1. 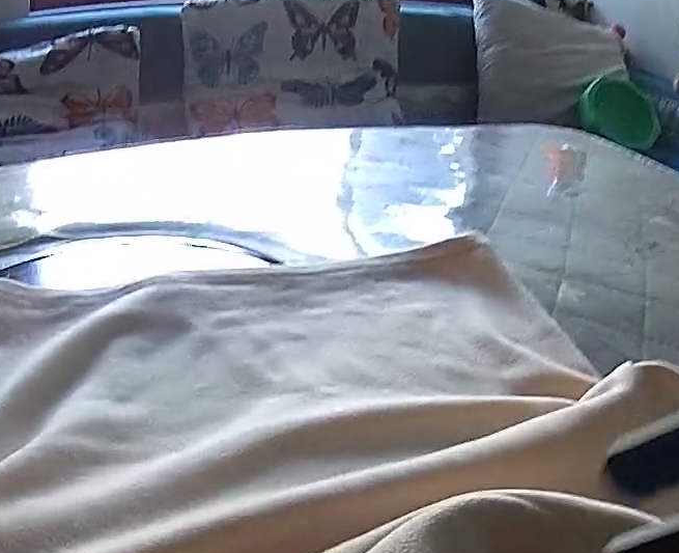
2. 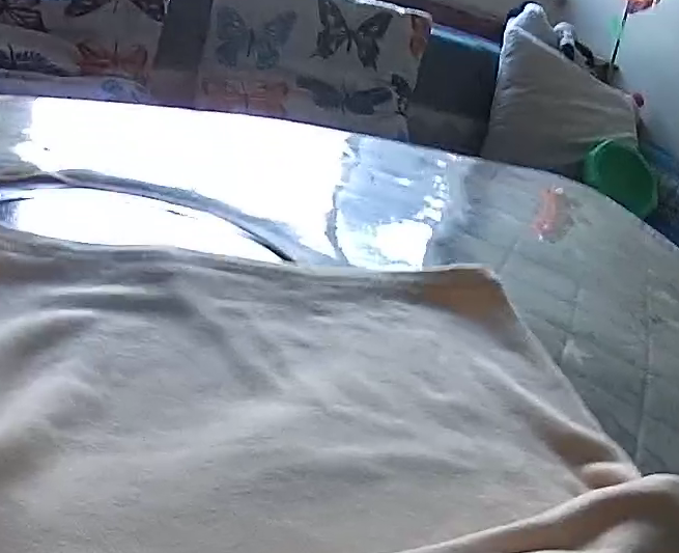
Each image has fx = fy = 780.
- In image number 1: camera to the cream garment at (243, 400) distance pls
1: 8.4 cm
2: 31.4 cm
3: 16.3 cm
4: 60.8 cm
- 2: 31.4 cm
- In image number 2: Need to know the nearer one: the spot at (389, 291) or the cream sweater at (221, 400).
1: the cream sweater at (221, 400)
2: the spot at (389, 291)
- 1: the cream sweater at (221, 400)
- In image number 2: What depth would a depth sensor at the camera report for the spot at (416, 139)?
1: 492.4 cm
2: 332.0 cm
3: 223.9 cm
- 3: 223.9 cm
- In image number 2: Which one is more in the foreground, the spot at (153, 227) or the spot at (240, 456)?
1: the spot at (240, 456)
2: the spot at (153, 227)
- 1: the spot at (240, 456)
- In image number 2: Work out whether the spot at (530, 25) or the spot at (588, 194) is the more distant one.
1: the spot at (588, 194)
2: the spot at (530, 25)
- 2: the spot at (530, 25)
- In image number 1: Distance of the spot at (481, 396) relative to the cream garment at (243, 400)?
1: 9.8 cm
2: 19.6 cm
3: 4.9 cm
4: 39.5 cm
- 1: 9.8 cm
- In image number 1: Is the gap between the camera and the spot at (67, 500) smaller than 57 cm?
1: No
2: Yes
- 2: Yes
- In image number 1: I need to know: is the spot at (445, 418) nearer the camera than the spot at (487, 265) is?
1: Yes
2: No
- 1: Yes
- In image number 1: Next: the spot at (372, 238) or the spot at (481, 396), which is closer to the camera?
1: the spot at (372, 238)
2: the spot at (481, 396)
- 2: the spot at (481, 396)
